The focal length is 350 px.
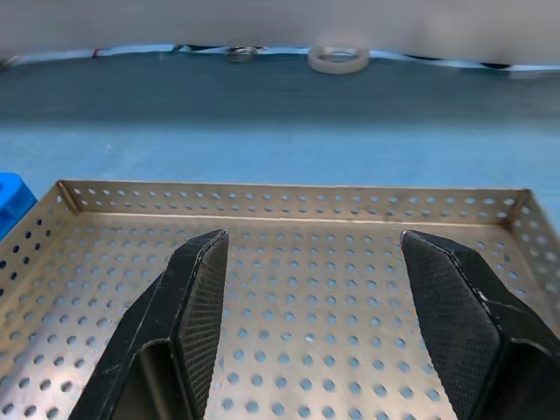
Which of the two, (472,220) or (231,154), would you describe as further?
(231,154)

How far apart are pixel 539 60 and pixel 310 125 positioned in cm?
35.4

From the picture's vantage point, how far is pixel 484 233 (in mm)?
269

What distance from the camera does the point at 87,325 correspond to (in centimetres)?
23.4

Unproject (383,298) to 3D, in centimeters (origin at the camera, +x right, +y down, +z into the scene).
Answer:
(7.4, 6.0, 23.4)

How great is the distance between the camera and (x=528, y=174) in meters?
0.31

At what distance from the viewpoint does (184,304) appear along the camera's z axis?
66 millimetres

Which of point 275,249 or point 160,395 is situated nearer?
point 160,395

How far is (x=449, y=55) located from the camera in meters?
0.50

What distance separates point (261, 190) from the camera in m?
0.29

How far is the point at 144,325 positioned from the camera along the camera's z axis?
0.06 meters

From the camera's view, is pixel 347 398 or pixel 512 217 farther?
pixel 512 217

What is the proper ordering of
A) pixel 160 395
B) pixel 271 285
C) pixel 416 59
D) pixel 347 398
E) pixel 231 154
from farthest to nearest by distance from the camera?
pixel 416 59 > pixel 231 154 > pixel 271 285 > pixel 347 398 > pixel 160 395

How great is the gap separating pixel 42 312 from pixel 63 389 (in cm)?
6.6

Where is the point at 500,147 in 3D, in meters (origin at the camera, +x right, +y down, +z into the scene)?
(0.229, -0.065, 0.344)

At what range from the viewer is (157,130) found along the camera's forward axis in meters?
0.41

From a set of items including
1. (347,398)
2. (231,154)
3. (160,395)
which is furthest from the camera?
(231,154)

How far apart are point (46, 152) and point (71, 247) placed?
0.584ft

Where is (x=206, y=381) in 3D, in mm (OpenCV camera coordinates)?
(-15, 38, 75)

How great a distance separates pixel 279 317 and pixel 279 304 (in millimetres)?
10

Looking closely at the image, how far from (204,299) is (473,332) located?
0.180 feet

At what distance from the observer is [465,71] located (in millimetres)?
471

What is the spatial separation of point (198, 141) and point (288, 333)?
0.824 feet
